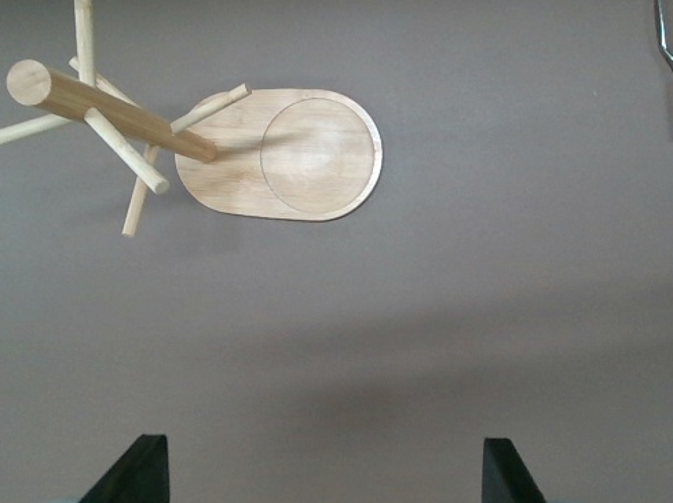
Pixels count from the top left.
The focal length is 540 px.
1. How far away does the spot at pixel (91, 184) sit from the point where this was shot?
roughly 59.1 cm
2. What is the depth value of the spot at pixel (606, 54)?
roughly 53.4 cm
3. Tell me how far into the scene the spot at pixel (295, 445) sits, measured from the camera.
roughly 58.8 cm
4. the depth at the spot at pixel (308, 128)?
roughly 55.7 cm
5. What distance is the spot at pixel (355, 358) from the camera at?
roughly 57.6 cm
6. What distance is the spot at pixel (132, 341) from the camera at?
roughly 59.7 cm
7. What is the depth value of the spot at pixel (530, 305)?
roughly 55.7 cm
